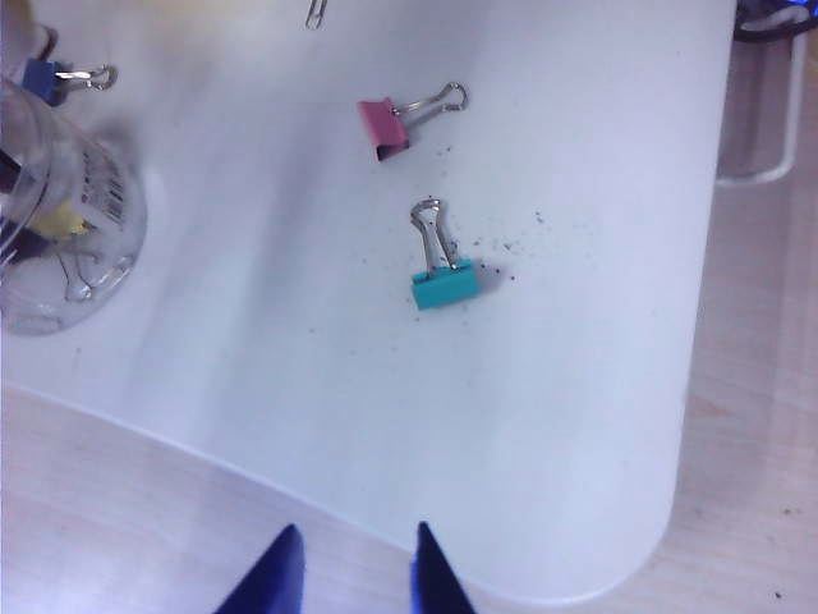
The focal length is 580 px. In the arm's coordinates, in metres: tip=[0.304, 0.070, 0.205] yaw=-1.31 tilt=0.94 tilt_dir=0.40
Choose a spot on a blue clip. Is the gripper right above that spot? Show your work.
Blue clip: pixel (50, 78)
Going straight down, the gripper lands at: (461, 534)
Error right in the image ~ -0.215 m
Error up in the image ~ 0.223 m
Image right, in the arm's axes = (cos(yaw), sin(yaw)) = (cos(-1.31), sin(-1.31)) = (0.258, -0.966)
Image up, in the arm's axes = (-sin(yaw), cos(yaw)) = (0.966, 0.258)
Move = error right * image right + error up * image up = -0.215 * (0.258, -0.966) + 0.223 * (0.966, 0.258) = (0.160, 0.265) m
Goal = tip + move = (0.304, 0.070) + (0.160, 0.265) = (0.464, 0.335) m
Length of the move = sqrt(0.160**2 + 0.265**2) = 0.310 m
Lined up (within 0.02 m)? 0.310 >= 0.02, so no
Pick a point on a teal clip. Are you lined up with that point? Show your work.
Teal clip: pixel (444, 283)
Going straight down, the gripper lands at: (461, 534)
Error right in the image ~ -0.003 m
Error up in the image ~ 0.092 m
Image right, in the arm's axes = (cos(yaw), sin(yaw)) = (cos(-1.31), sin(-1.31)) = (0.258, -0.966)
Image up, in the arm's axes = (-sin(yaw), cos(yaw)) = (0.966, 0.258)
Move = error right * image right + error up * image up = -0.003 * (0.258, -0.966) + 0.092 * (0.966, 0.258) = (0.088, 0.027) m
Goal = tip + move = (0.304, 0.070) + (0.088, 0.027) = (0.392, 0.097) m
Length of the move = sqrt(0.088**2 + 0.027**2) = 0.092 m
Lined up (within 0.02 m)? 0.092 >= 0.02, so no
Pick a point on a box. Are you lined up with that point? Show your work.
Box: pixel (58, 219)
Going straight down, the gripper lands at: (461, 534)
Error right in the image ~ -0.168 m
Error up in the image ~ 0.123 m
Image right, in the arm's axes = (cos(yaw), sin(yaw)) = (cos(-1.31), sin(-1.31)) = (0.258, -0.966)
Image up, in the arm's axes = (-sin(yaw), cos(yaw)) = (0.966, 0.258)
Move = error right * image right + error up * image up = -0.168 * (0.258, -0.966) + 0.123 * (0.966, 0.258) = (0.075, 0.194) m
Goal = tip + move = (0.304, 0.070) + (0.075, 0.194) = (0.379, 0.264) m
Length of the move = sqrt(0.075**2 + 0.194**2) = 0.208 m
Lined up (within 0.02 m)? 0.208 >= 0.02, so no
